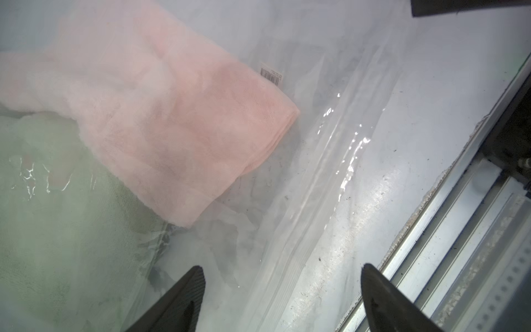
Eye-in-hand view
With respect to the fingertips, the green towel at <80, 233> shows up on the left side of the frame.
the location of the green towel at <80, 233> relative to the pink towel at <107, 77>, in camera left/right, up/down, forward/back: 27 millimetres left, 160 millimetres down and 4 millimetres back
